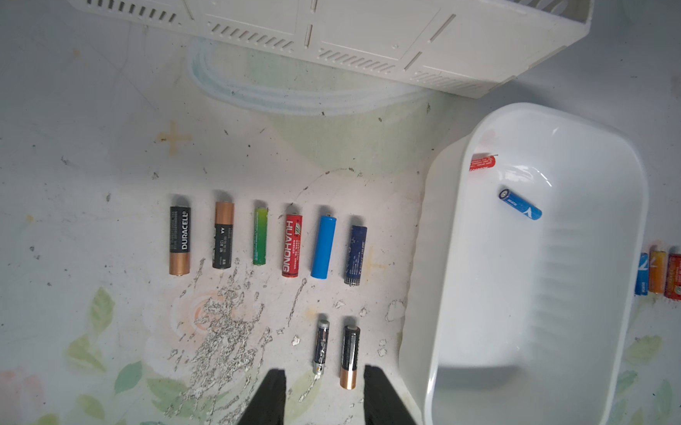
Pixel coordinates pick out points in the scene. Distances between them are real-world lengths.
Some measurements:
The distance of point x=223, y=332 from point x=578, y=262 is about 31.5cm.
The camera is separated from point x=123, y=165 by 18.5cm.
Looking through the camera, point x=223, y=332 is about 20.4cm away.
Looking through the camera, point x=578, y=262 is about 24.3cm away.
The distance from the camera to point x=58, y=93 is 17.4cm.
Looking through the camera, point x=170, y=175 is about 19.3cm away.
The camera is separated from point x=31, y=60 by 17.0cm.
